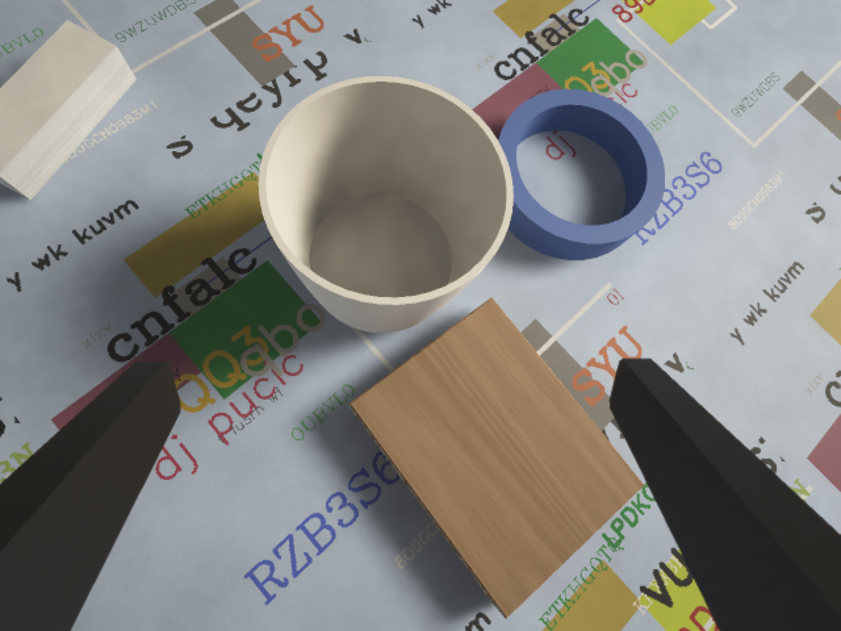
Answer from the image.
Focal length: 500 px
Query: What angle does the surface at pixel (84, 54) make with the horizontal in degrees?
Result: 0°
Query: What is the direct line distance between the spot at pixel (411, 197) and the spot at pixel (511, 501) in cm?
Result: 16.5 cm
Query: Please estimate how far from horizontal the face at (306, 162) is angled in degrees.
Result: 84°
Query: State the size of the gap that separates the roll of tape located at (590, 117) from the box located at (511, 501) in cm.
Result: 4.7 cm
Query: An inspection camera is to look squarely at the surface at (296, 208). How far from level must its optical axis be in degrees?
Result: 7°
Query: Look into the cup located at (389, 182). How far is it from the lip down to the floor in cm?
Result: 7.8 cm
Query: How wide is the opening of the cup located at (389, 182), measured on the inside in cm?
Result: 9.4 cm
